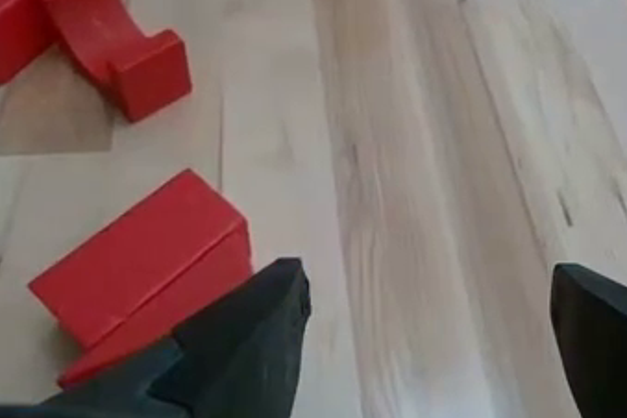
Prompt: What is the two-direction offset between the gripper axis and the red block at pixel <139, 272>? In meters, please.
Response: 0.082 left; 0.033 down

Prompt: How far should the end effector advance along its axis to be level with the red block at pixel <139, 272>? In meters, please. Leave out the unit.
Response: 0.064

